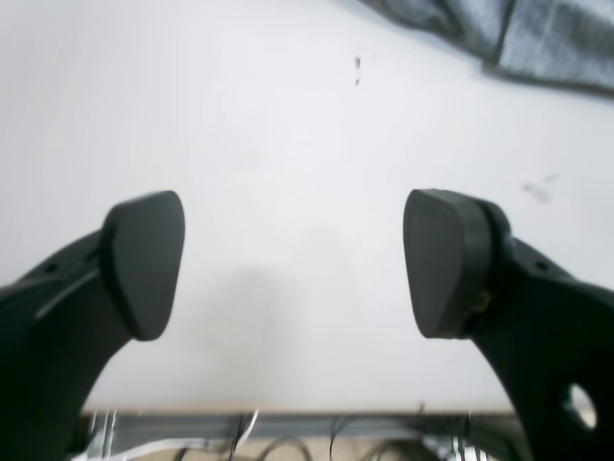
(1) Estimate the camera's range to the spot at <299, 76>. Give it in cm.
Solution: 21.7 centimeters
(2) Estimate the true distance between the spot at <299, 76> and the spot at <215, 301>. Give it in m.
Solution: 0.144 meters
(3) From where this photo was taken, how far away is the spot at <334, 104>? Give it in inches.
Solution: 8.2 inches
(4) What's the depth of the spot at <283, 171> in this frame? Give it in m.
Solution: 0.192 meters
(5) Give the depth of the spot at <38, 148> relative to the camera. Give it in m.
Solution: 0.212 meters
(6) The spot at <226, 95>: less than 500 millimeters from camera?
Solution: Yes
